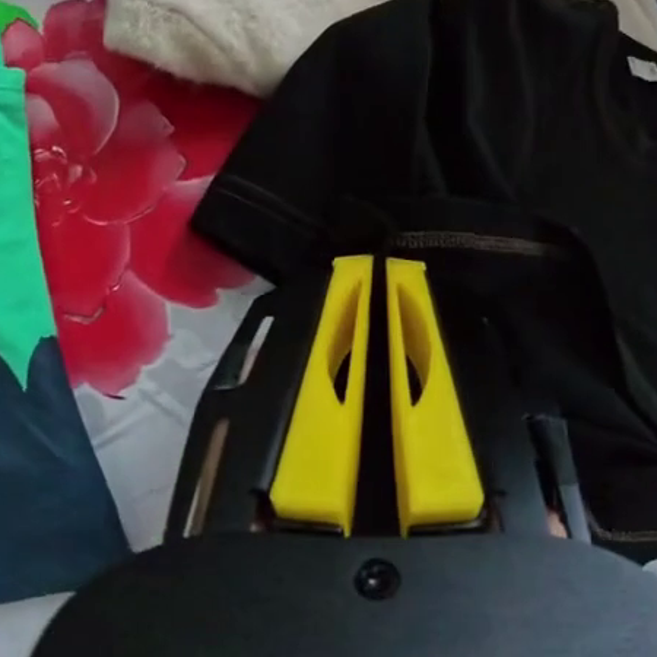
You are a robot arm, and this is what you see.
Depth comparison of the spot at pixel (405, 66) and the spot at pixel (628, 155): the farther is the spot at pixel (628, 155).
Behind the spot at pixel (45, 53), at a greater camera distance, sits the spot at pixel (603, 107), by 2.7 inches.
Between the spot at pixel (212, 446) and the spot at pixel (235, 281), the more distant from the lens is the spot at pixel (235, 281).
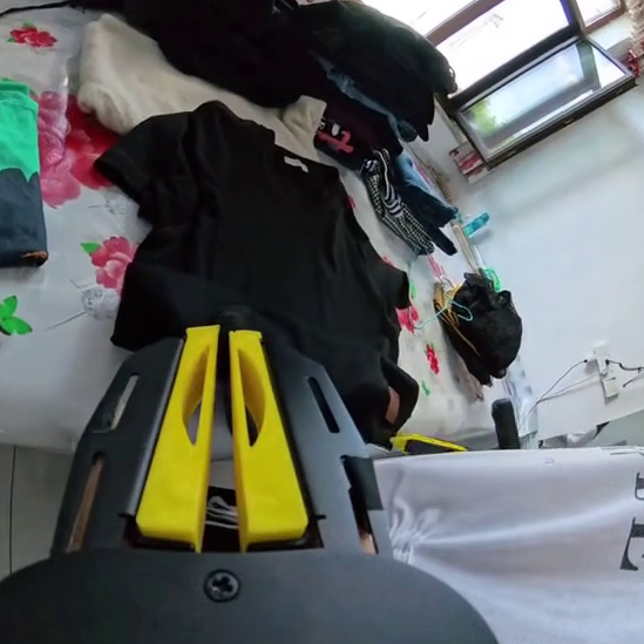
Depth comparison of the spot at pixel (1, 285) and the spot at pixel (230, 280): the farther is the spot at pixel (230, 280).
Behind the spot at pixel (104, 451), at a greater camera distance, sits the spot at pixel (278, 300), by 15.9 inches.
Between the spot at pixel (350, 229) and the spot at pixel (334, 285), the more distant from the lens is the spot at pixel (350, 229).
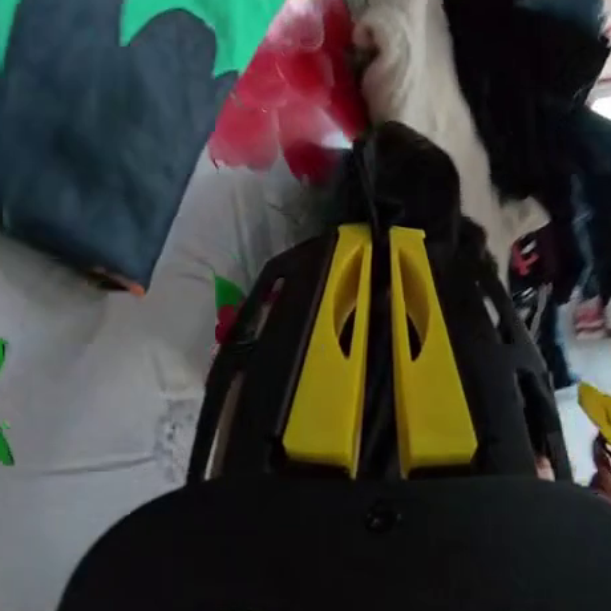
Depth comparison of the spot at pixel (128, 473) and the spot at pixel (284, 7): the farther is the spot at pixel (284, 7).
Behind the spot at pixel (186, 118), at a greater camera distance, sits the spot at pixel (575, 431), by 70.4 inches.
Between the spot at pixel (460, 25) and the spot at pixel (288, 121), the more distant from the lens is the spot at pixel (460, 25).
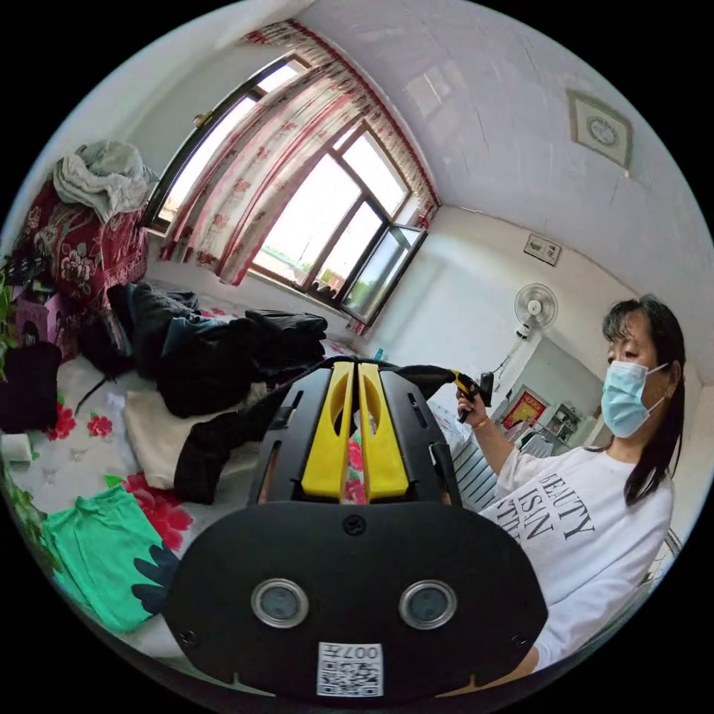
Depth comparison of the spot at pixel (502, 198) and the spot at pixel (300, 365): the farther is the spot at pixel (502, 198).
Behind the spot at pixel (496, 291), at a greater camera distance, sits the spot at pixel (408, 310), by 22.6 inches.
Between the spot at pixel (537, 308) and the spot at pixel (224, 266), the more distant from the lens is the spot at pixel (537, 308).
